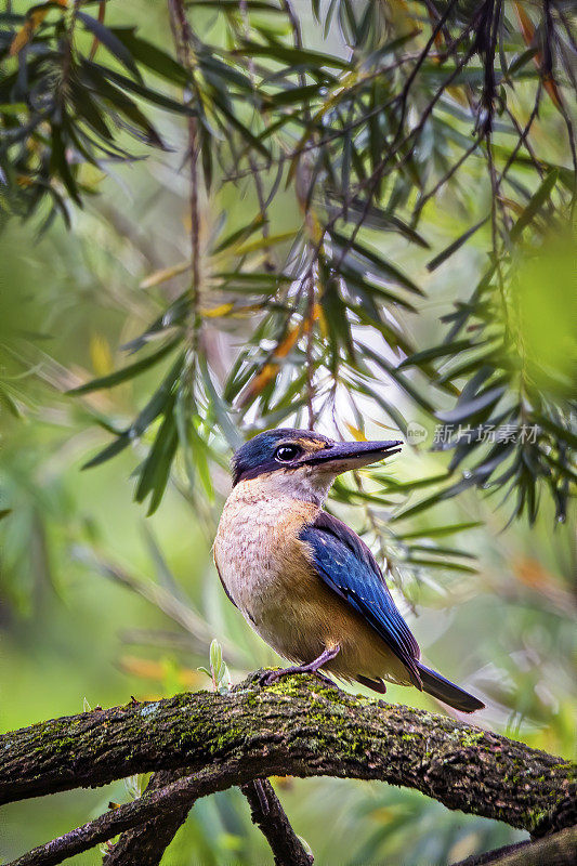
Question: will need to grip the bird, how wide is it
Roughly is fine.
Answer: 72 mm

